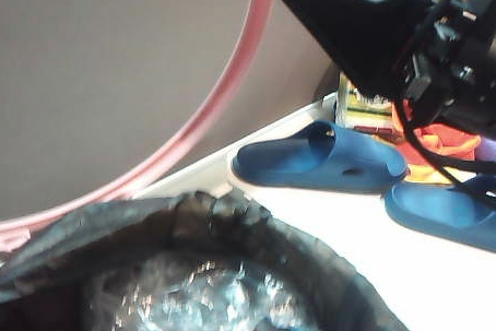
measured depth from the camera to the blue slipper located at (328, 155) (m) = 0.75
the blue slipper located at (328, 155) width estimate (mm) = 108
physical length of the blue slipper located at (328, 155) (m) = 0.27
